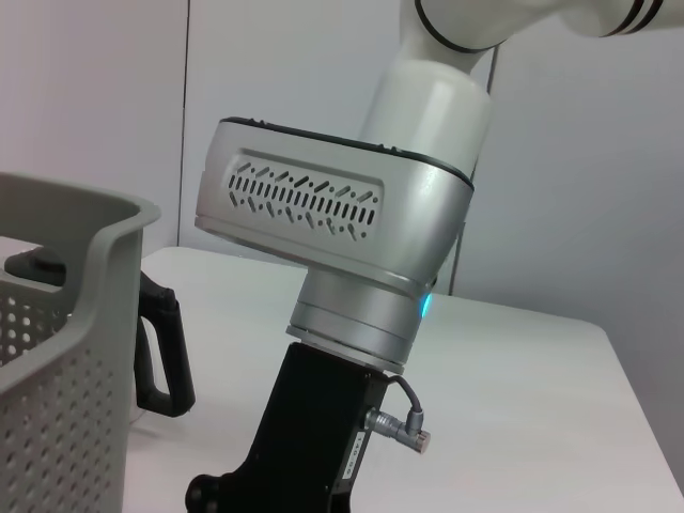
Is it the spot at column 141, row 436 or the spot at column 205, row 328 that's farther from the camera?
the spot at column 205, row 328
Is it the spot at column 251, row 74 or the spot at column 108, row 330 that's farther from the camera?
the spot at column 251, row 74
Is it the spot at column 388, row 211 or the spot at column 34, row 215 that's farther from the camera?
the spot at column 34, row 215
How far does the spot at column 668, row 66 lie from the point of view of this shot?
29.5 in
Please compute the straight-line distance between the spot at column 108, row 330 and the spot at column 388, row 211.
5.6 in
